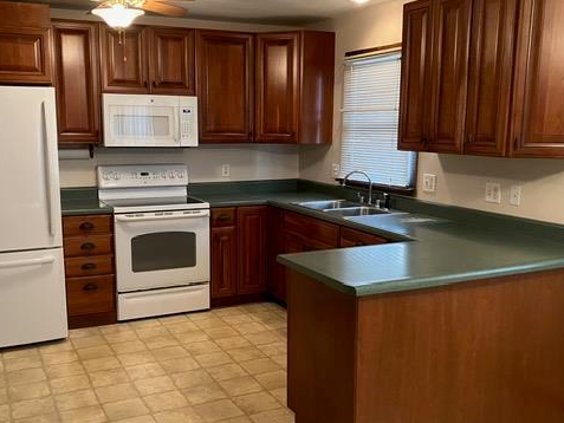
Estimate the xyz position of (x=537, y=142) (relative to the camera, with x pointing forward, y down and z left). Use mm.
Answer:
(2892, -322, -1193)

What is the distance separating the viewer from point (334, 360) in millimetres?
2463

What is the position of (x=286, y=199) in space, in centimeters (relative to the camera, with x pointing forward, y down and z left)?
(489, -10, -4)

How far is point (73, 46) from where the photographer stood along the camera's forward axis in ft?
14.0

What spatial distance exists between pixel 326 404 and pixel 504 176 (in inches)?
66.8

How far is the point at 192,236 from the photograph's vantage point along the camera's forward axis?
4.56m

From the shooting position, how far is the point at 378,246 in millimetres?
2965

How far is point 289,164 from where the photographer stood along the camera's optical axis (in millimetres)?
5537

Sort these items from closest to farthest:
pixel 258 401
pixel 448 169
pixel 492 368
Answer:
pixel 492 368, pixel 258 401, pixel 448 169

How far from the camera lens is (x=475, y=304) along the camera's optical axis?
2.55 m

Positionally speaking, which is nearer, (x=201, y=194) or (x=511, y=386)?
(x=511, y=386)

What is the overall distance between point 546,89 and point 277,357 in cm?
216

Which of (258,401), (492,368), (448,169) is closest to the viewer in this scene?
(492,368)

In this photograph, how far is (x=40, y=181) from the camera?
379 cm

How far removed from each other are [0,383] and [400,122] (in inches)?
110

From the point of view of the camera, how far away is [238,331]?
428 cm

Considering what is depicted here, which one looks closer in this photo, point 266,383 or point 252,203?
point 266,383

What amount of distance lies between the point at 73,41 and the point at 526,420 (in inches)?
145

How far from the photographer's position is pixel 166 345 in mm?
3979

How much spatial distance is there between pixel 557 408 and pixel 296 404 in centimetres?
125

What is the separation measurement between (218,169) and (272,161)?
0.52 meters

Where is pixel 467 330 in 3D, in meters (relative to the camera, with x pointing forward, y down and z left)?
(2.56, 0.50, -0.78)

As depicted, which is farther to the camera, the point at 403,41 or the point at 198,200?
the point at 198,200
